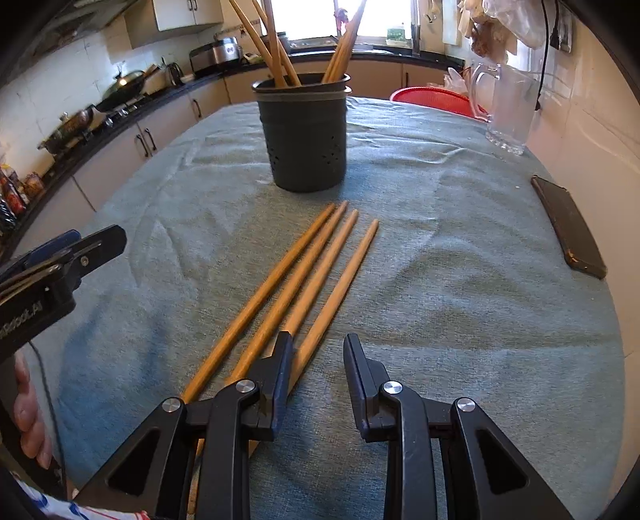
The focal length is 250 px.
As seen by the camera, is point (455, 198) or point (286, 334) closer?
point (286, 334)

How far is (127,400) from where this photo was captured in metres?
0.113

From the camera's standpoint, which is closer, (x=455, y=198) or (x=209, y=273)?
(x=209, y=273)

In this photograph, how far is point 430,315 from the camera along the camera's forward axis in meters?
0.137

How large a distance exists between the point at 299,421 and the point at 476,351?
10.9 centimetres

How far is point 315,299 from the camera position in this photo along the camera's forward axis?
151 mm

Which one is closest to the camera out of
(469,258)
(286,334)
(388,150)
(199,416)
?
(199,416)

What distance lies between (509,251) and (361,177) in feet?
0.516

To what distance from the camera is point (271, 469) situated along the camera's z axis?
0.308ft

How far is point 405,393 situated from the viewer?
0.242 ft

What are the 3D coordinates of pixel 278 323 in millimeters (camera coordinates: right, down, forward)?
(-22, 27, 140)

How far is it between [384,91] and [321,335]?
1.431 meters

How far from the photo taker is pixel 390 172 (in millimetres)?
230

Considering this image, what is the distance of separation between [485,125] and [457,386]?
0.501 metres

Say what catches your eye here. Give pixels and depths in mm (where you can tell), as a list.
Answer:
- dark phone (567, 223)
- black holder (303, 136): 170 mm
- clear glass jug (507, 116)
- teal cloth (459, 280): 149 mm
- red basin (431, 98): 631 mm

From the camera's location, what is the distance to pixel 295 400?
0.381 feet

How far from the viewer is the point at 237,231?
0.639ft

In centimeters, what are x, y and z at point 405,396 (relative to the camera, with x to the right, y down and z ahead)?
(3.0, 4.0, 7.2)
